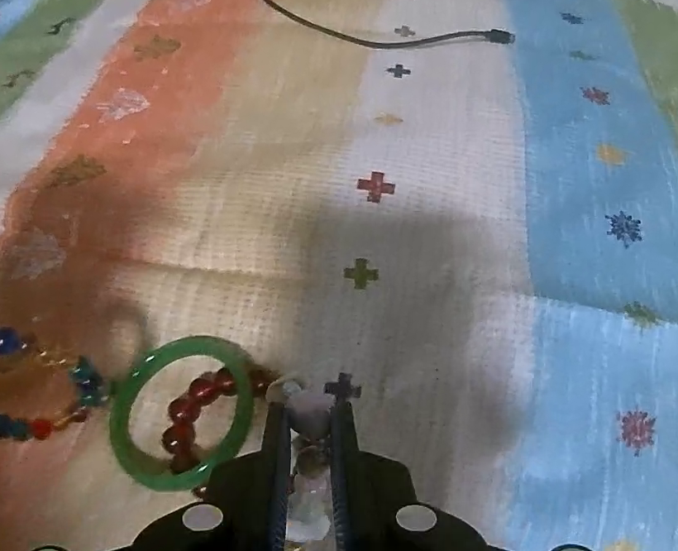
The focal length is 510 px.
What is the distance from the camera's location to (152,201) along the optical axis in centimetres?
27.6

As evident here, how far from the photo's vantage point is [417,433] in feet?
0.669

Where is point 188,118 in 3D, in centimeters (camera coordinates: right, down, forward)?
(-9.7, -10.3, 31.1)

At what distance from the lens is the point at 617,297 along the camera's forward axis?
0.749 feet

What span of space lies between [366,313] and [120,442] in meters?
0.128

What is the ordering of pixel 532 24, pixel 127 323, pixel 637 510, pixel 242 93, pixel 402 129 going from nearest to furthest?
pixel 637 510, pixel 127 323, pixel 402 129, pixel 242 93, pixel 532 24

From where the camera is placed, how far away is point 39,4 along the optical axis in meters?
0.433

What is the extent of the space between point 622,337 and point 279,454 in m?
0.188

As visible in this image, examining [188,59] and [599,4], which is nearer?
[188,59]

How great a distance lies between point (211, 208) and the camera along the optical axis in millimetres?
271

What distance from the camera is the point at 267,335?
0.761ft

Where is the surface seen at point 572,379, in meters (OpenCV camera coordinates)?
(0.105, 0.045, 0.208)

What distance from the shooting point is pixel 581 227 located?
25.2cm

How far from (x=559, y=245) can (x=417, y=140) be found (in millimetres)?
101

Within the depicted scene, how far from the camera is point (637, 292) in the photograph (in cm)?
22.9

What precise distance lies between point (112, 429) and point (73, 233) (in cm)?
12.2

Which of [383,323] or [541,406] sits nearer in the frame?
[541,406]

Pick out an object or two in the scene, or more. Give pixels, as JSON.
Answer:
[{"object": "green bangle", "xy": [180, 412]}, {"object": "pale bead bracelet", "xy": [310, 488]}]
